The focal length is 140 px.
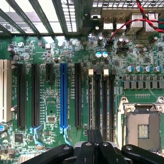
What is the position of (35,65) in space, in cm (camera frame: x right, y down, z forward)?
(-6.5, -2.3, 19.0)

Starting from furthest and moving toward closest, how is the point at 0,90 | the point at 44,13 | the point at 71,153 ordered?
the point at 0,90, the point at 44,13, the point at 71,153

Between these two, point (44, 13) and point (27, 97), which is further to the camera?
point (27, 97)

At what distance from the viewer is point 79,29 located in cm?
18.1

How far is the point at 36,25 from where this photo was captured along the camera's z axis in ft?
0.561

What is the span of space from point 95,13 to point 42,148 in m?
0.200

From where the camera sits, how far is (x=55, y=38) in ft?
0.656

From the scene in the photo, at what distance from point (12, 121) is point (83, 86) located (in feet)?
0.376

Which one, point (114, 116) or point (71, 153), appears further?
point (114, 116)

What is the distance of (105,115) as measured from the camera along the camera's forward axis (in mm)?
195

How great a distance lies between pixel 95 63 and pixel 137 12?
0.280 feet

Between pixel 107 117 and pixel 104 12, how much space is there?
5.61 inches

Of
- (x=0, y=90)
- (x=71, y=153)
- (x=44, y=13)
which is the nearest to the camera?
(x=71, y=153)

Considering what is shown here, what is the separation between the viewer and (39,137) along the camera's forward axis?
7.65 inches

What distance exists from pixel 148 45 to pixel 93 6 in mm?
100

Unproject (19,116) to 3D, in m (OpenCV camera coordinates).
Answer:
(-0.089, 0.050, 0.190)

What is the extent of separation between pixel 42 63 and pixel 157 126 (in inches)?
7.61

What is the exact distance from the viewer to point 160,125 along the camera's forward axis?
0.195 m

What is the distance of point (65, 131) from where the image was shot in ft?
0.599

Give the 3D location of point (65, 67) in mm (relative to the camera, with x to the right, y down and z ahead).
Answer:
(-24, -20, 190)

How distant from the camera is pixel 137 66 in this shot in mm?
193

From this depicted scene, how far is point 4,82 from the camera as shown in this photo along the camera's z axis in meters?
0.184
